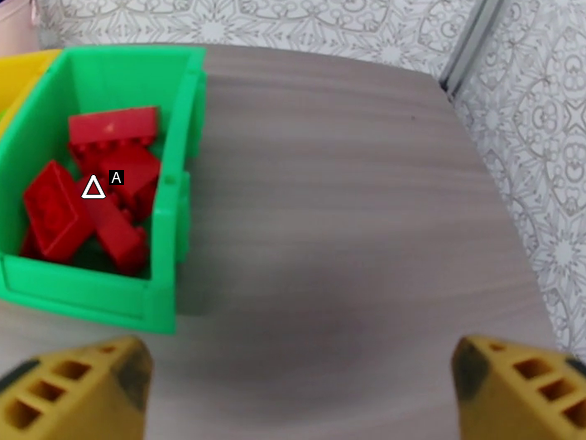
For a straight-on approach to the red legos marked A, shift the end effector 13.3 cm to the left and 0.3 cm up.
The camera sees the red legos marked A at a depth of 18.3 cm.
